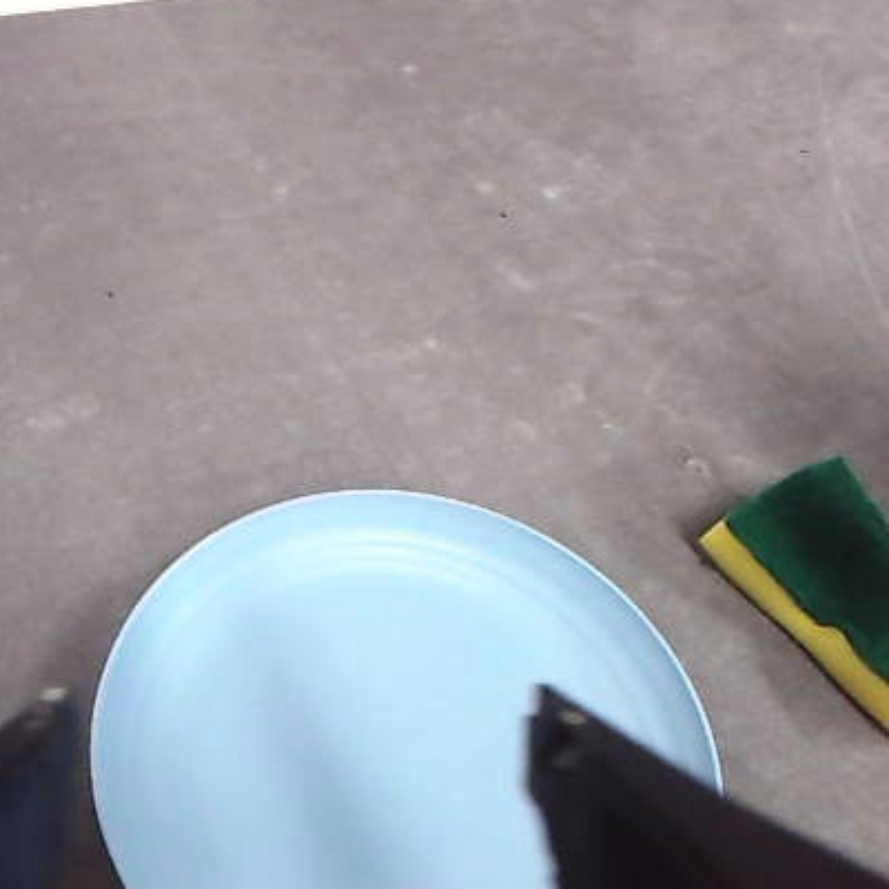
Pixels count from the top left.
the plate at 400,761 lateral displacement relative to the gripper ... Right 3.3 centimeters
tool tip to the plate at 400,761 along axis ... 17.5 centimeters
the plate at 400,761 vertical alignment error from the gripper's centerline, hand camera ... Down 12.5 centimeters
